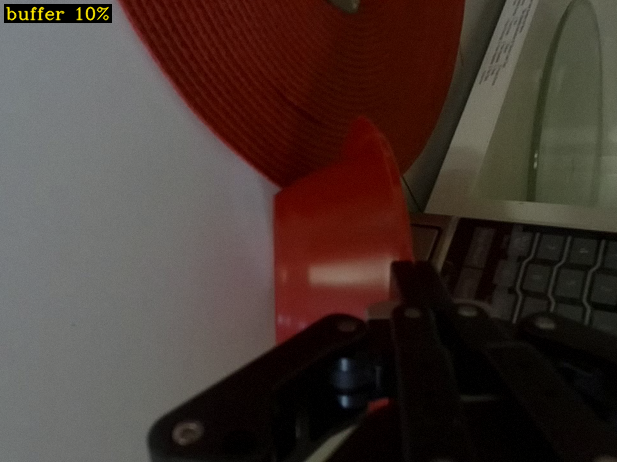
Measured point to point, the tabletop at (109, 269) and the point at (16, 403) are 5.5 cm apart.
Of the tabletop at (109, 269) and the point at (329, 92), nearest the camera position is the tabletop at (109, 269).
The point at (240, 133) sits 23.1 cm from the camera.
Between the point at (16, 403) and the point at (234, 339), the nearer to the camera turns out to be the point at (16, 403).
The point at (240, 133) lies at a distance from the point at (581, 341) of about 17.2 cm.
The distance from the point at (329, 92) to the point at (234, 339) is 15.4 cm.
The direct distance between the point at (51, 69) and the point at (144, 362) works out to 12.1 cm.
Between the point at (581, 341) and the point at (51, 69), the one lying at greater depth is the point at (51, 69).
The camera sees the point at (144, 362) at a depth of 20.8 cm.
